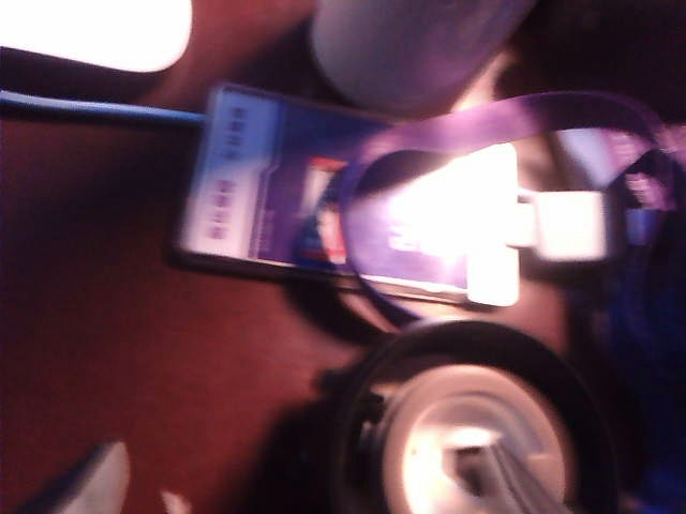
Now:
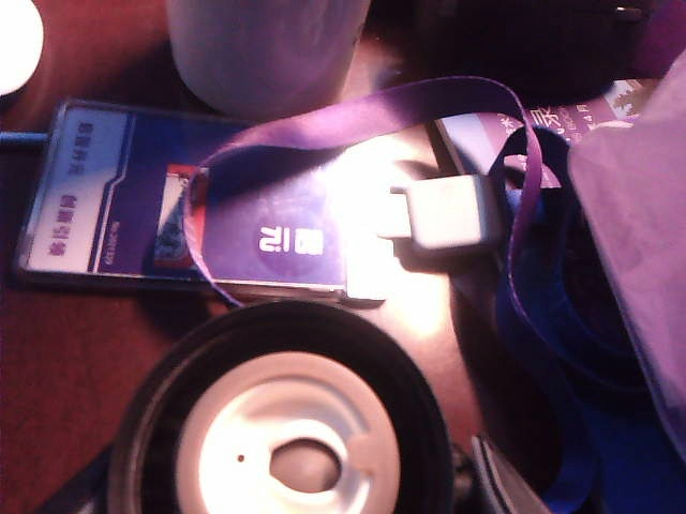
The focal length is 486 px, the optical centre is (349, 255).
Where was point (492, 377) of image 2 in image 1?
[599, 389]
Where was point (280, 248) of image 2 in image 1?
[413, 249]
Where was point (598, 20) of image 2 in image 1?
out of view
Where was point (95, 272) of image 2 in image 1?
[253, 259]
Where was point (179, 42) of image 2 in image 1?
[328, 32]
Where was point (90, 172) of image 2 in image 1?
[245, 159]
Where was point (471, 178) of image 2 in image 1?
[594, 194]
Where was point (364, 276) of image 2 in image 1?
[488, 283]
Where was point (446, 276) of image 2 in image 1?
[556, 288]
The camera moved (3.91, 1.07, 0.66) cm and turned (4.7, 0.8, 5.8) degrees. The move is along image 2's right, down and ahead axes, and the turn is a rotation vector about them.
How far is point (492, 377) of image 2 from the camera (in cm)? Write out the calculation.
Match in image 1: (599, 389)
Lens distortion: small
With the camera's turn undone = (599, 389) rotated by (-4.7, -0.8, -5.8) degrees = (611, 405)
Shift in x = 611 - 492 = 119 px
Pixels from centre = 611 - 349 = 262 px
Depth = (focal length × move right - pixels from centre × move ahead) / shift = (486 × 3.91 - 262 × 0.66) / 119 = (1900.26 - 172.92) / 119 = 1727.34 / 119 = 14.5 cm
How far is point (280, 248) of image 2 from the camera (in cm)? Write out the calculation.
Match in image 1: (413, 249)
Lens distortion: small
With the camera's turn undone = (413, 249) rotated by (-4.7, -0.8, -5.8) degrees = (407, 283)
Shift in x = 407 - 280 = 127 px
Pixels from centre = 407 - 349 = 58 px
Depth = (focal length × move right - pixels from centre × move ahead) / shift = (486 × 3.91 - 58 × 0.66) / 127 = (1900.26 - 38.28) / 127 = 1861.98 / 127 = 14.7 cm
